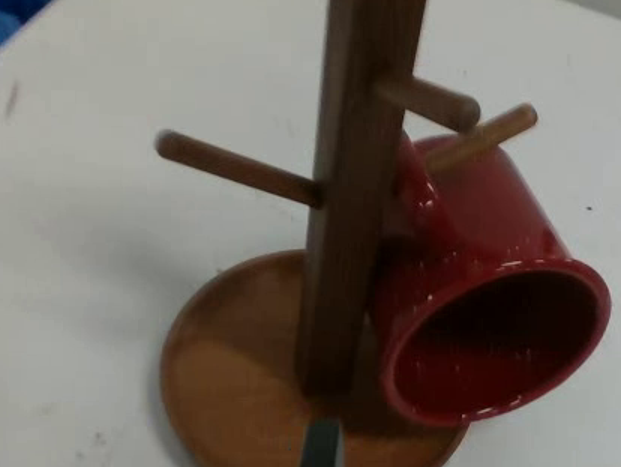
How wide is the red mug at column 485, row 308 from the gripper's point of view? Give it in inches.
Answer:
3.8 in
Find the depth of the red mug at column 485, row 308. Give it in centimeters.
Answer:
42.4 cm
